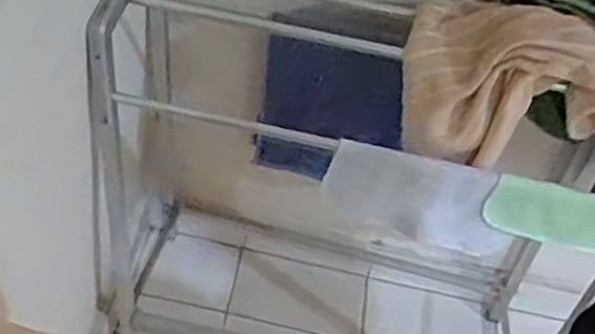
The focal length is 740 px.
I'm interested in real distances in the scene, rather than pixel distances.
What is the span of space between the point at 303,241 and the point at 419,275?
0.924 ft

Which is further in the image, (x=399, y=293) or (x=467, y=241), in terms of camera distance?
(x=399, y=293)

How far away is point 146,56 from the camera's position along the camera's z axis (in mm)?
1452

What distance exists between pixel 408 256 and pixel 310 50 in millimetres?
771

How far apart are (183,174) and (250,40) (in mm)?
405

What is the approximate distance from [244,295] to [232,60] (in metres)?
0.60

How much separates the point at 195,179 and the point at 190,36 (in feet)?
1.24

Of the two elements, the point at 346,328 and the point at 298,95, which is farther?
the point at 346,328

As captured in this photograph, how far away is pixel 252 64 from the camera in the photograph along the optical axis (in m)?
1.46

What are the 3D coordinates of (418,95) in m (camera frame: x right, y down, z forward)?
(0.174, -0.104, 1.108)

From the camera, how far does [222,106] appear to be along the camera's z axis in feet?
5.21

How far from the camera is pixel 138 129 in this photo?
4.836ft

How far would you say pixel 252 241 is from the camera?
1.80 metres

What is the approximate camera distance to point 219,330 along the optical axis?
5.082ft

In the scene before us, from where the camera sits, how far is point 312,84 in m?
1.20

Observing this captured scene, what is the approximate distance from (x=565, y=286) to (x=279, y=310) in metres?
0.66

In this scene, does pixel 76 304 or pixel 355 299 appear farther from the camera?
pixel 355 299

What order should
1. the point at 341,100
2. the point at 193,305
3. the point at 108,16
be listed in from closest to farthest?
the point at 108,16 → the point at 341,100 → the point at 193,305

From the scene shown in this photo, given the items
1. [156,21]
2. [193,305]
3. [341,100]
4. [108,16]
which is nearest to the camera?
[108,16]

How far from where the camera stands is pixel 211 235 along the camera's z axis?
1.81 m

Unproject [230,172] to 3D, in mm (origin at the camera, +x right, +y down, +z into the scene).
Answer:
(-150, 13, 1656)

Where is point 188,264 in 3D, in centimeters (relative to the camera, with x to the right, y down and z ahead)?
(-25.5, 22.8, 172.6)

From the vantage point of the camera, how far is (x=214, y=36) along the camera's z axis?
1.40 meters
